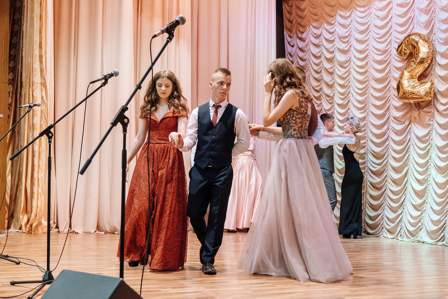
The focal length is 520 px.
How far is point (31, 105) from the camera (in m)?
5.053
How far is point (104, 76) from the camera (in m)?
3.784
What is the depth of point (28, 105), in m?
5.053
